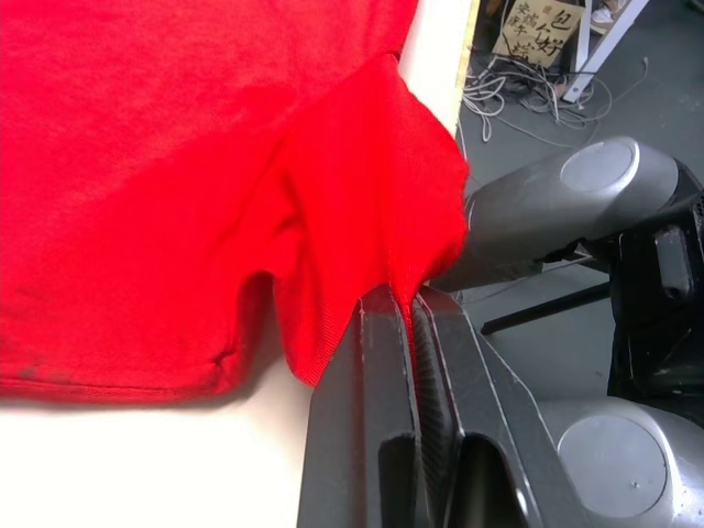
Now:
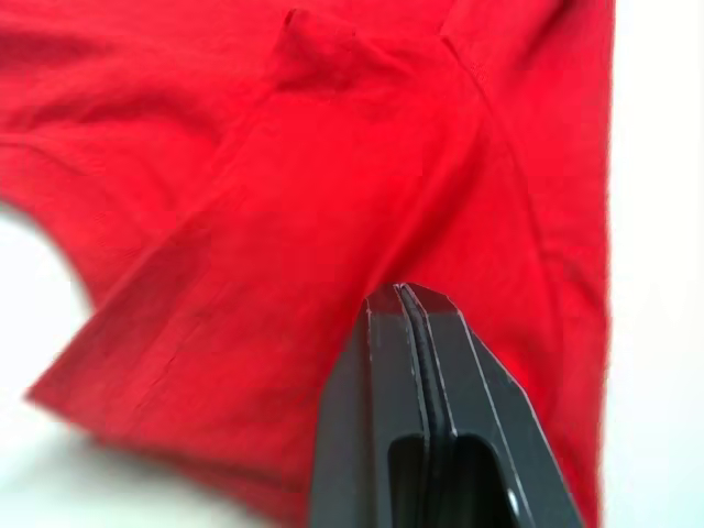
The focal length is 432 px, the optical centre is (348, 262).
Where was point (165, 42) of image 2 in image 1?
out of view
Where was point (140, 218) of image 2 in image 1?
out of view
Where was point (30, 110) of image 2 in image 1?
out of view
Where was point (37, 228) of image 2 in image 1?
out of view
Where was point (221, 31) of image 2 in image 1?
out of view
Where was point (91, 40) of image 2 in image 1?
out of view
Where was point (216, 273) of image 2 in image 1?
out of view
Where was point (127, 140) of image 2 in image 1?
out of view
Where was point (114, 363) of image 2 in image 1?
out of view
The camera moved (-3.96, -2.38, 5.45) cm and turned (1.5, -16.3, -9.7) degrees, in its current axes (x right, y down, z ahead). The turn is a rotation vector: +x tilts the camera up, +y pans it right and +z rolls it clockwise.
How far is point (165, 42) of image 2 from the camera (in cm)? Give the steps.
In image 1: out of view, so can't triangulate
Depth by eye ≈ 14.4 cm
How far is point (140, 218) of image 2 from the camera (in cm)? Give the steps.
In image 1: out of view, so can't triangulate
Depth by eye ≈ 11.1 cm
